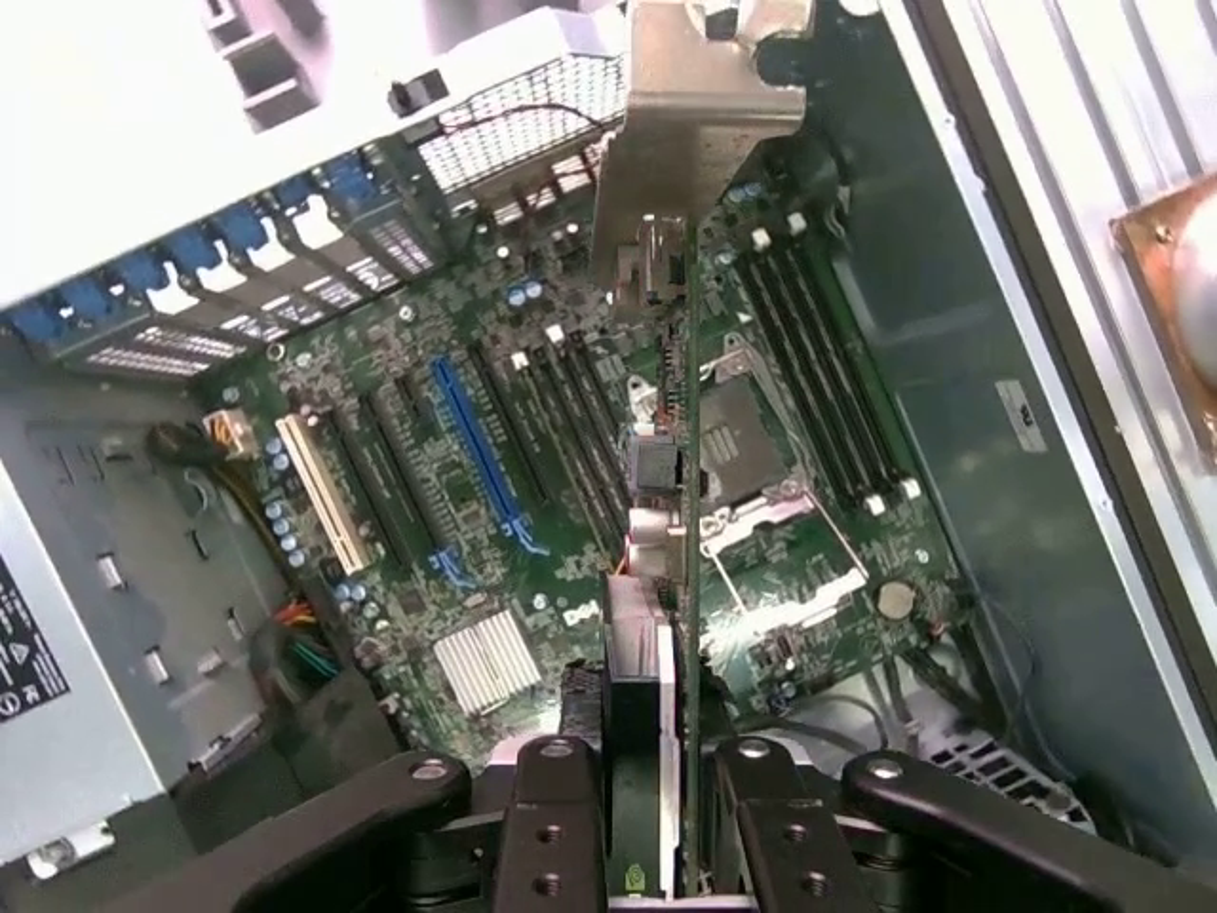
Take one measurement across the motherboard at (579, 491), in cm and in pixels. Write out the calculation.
Physical span ≈ 30.6 cm
Edge pixels: (339, 611), (866, 350)
Apparent span = √((866 − 339)² + (611 − 350)²) = 588 px
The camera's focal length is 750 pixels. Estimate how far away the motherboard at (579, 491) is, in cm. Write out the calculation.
Depth = focal length × physical span / apparent span = 750 × 30.6 / 588 = 39.0 cm
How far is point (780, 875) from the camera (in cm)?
7.5
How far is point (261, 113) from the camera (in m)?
0.366
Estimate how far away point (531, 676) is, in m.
0.389
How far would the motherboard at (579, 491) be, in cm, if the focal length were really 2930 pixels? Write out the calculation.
Depth = focal length × physical span / apparent span = 2930 × 30.6 / 588 = 152.5 cm
